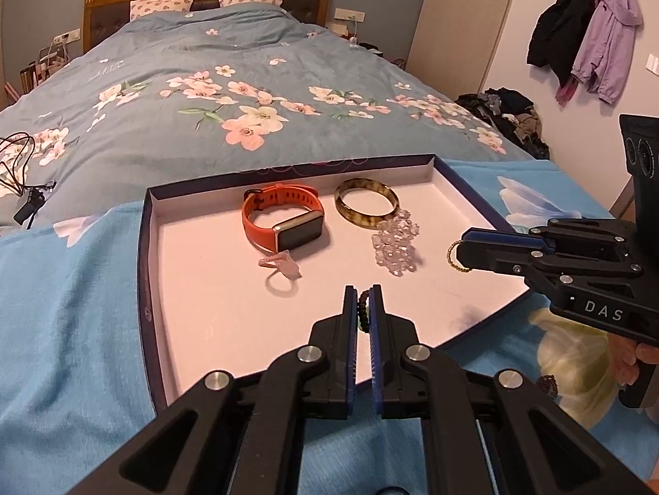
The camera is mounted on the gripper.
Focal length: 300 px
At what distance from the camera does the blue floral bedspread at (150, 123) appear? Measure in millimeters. 387 mm
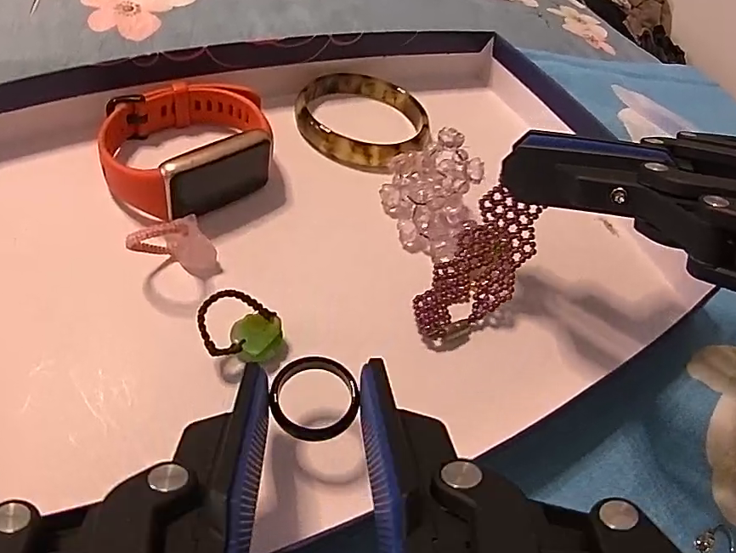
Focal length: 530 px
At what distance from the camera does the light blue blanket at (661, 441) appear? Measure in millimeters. 149 mm
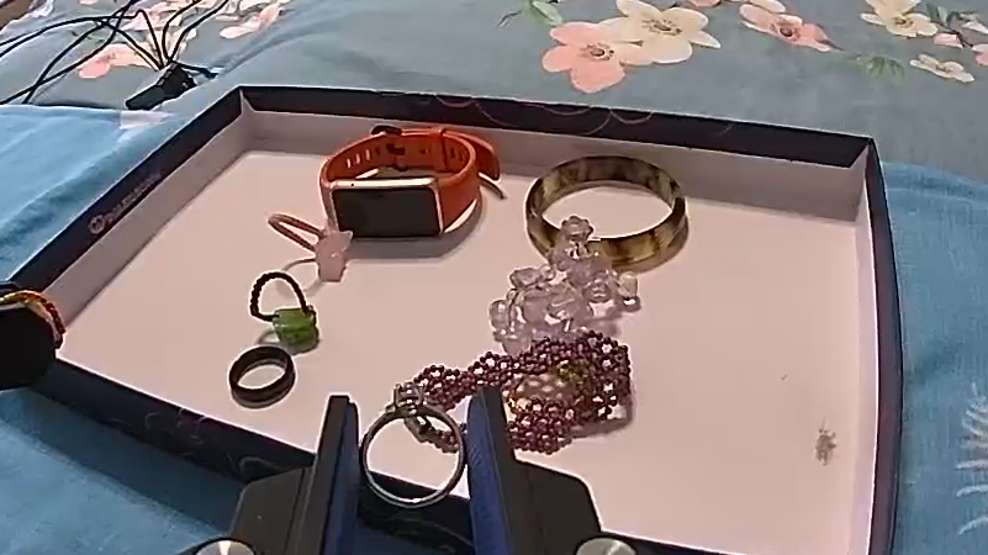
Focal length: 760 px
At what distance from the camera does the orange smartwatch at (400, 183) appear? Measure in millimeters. 285 mm
